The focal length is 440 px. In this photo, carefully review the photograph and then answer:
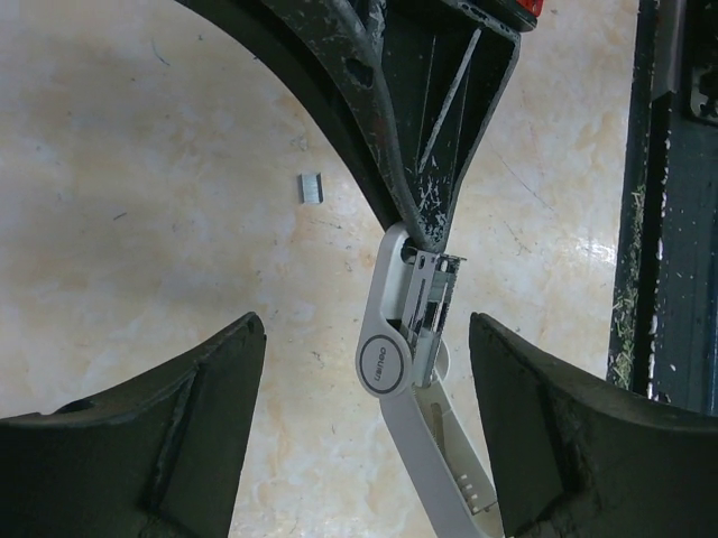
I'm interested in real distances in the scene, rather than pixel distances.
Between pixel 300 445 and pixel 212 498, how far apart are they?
180 millimetres

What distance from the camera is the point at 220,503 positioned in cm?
10.5

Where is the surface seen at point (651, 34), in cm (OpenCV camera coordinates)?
(26.1, -21.5, 39.4)

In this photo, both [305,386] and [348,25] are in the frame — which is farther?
[305,386]

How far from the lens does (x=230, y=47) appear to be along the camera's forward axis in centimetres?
27.9

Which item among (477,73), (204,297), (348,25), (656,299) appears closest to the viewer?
(348,25)

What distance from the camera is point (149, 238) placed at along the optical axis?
0.256 m

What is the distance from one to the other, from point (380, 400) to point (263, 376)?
0.130 meters

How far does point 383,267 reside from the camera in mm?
161

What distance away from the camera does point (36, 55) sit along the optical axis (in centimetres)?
24.7

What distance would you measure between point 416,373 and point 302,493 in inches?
6.38

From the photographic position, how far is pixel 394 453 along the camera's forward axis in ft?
0.944

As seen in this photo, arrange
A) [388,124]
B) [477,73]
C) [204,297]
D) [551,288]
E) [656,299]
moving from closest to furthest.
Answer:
1. [388,124]
2. [477,73]
3. [204,297]
4. [551,288]
5. [656,299]

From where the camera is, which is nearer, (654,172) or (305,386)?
(305,386)

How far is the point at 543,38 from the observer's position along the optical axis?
0.352m

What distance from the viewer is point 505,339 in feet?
0.384

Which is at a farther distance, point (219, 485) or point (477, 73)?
point (477, 73)

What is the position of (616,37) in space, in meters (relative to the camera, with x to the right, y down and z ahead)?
(0.218, -0.201, 0.375)

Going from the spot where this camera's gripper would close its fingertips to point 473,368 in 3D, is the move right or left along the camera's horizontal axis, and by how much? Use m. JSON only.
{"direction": "right", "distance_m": 0.034}

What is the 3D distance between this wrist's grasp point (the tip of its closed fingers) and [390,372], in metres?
0.020

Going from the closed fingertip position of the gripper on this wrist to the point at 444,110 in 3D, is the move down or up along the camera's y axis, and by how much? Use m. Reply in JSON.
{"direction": "up", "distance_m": 0.070}

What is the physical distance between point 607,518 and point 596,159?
1.157 feet

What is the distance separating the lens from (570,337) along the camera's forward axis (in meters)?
0.335

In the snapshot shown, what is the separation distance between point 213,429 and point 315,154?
0.723ft

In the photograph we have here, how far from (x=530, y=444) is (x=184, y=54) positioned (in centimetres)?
28.8

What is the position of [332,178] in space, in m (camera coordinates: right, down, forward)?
(-0.021, -0.061, 0.292)

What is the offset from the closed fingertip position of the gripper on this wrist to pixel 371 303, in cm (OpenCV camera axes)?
(0.2, -0.7, 1.4)
